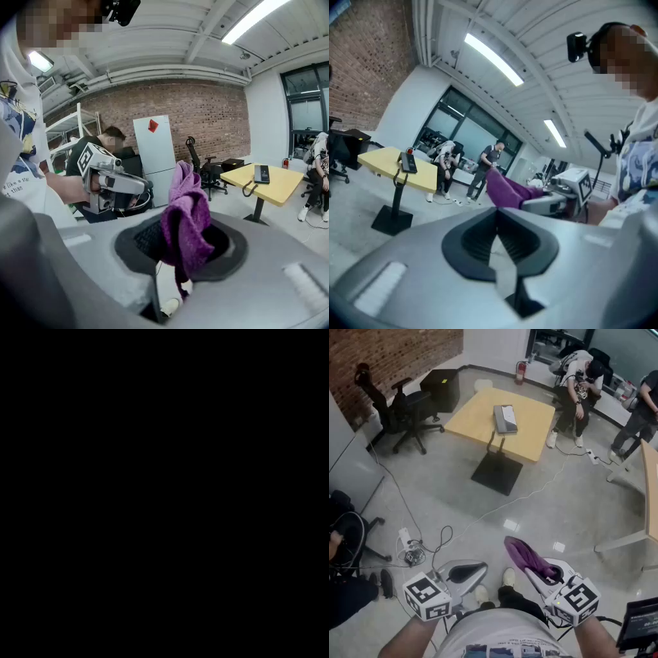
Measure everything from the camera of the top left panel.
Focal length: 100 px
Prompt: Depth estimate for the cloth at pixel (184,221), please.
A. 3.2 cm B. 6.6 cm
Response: B

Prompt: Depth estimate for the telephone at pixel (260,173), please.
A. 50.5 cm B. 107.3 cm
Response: A

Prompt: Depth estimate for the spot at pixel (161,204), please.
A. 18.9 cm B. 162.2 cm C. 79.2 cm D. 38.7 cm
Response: B

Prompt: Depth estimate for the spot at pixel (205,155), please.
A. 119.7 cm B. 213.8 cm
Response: B

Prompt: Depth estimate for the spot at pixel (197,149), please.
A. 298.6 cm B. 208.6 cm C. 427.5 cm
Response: B

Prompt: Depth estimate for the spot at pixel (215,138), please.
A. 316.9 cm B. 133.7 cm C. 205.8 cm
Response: C

